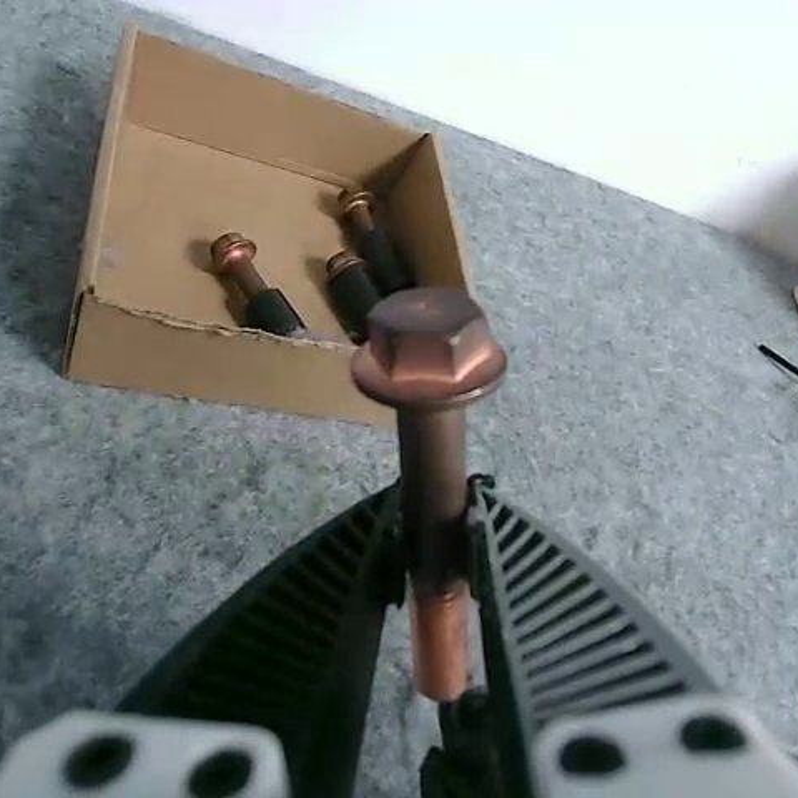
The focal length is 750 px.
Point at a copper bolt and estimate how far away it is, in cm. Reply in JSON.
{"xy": [231, 250], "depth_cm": 33.8}
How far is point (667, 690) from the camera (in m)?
0.081
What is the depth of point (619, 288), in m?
0.524
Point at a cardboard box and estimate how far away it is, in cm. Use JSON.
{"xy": [216, 148], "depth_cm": 38.9}
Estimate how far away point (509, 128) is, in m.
0.536
